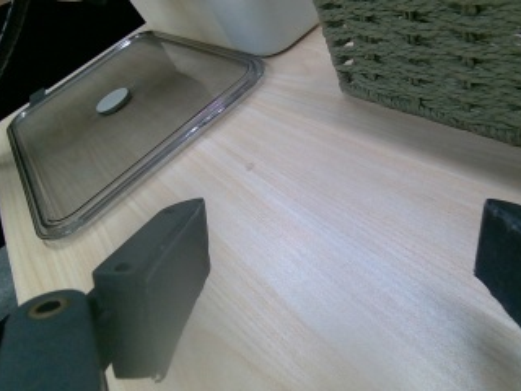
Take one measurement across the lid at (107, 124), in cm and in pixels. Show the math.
Actual span: about 20.4 cm
Edges: (25, 189), (208, 46)
Span in the image = sqrt((208 - 25)^2 + (189 - 46)^2) = 232 px
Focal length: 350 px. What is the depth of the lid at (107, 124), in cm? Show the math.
Depth = focal length * actual span / span in the image = 350 * 20.4 / 232 = 30.8 cm
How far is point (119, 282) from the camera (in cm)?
6.4
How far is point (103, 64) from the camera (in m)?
0.442
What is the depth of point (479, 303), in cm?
12.4
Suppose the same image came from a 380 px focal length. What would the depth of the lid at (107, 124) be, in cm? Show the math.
Depth = focal length * actual span / span in the image = 380 * 20.4 / 232 = 33.4 cm
